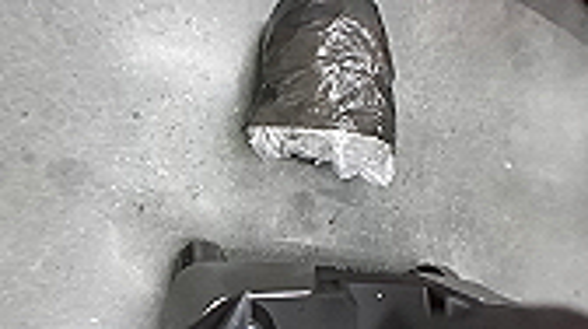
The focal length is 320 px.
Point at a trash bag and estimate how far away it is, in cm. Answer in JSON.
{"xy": [320, 120], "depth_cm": 53.8}
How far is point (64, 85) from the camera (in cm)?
57.5
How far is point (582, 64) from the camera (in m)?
1.315
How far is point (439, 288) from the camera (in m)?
0.581
